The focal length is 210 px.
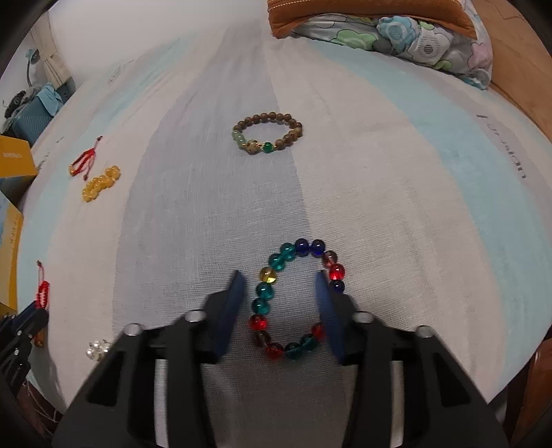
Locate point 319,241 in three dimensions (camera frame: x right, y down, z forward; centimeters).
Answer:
(2.2, 1.0, 12.4)

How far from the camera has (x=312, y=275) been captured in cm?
11.7

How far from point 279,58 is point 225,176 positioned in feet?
1.20

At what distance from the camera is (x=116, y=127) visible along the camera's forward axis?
0.809 ft

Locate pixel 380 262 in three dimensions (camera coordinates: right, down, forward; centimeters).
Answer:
(6.0, 2.3, 11.8)

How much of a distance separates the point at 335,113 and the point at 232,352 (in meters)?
0.23

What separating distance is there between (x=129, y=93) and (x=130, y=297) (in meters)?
0.55

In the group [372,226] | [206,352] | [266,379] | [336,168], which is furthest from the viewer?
[336,168]

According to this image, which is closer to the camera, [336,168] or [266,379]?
[266,379]

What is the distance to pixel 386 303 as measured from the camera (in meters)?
0.10

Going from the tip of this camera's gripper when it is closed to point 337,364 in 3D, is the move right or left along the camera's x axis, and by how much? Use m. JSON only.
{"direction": "right", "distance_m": 0.028}

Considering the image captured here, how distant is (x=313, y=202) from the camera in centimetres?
14.2

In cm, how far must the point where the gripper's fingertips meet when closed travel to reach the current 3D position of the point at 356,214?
6.5

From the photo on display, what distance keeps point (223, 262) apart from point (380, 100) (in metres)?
0.26

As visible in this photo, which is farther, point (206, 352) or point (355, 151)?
point (355, 151)

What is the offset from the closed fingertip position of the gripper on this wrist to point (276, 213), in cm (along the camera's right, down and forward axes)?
(-0.5, -4.4, 1.0)

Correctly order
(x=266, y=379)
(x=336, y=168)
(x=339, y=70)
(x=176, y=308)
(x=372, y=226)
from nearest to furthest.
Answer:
(x=266, y=379), (x=176, y=308), (x=372, y=226), (x=336, y=168), (x=339, y=70)

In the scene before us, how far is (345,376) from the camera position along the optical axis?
3.42 inches

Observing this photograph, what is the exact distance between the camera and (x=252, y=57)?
1.215 ft

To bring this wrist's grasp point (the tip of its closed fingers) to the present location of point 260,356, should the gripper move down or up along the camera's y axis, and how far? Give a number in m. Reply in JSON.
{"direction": "down", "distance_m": 0.033}

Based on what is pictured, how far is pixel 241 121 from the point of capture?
187 millimetres

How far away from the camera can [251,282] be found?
117 millimetres

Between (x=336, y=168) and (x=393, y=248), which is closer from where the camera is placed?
(x=393, y=248)

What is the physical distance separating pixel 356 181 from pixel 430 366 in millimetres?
131

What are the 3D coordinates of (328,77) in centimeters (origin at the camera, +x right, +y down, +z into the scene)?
(7.2, -22.5, 26.3)

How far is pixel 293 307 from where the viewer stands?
10.9 centimetres

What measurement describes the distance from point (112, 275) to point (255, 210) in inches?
4.80
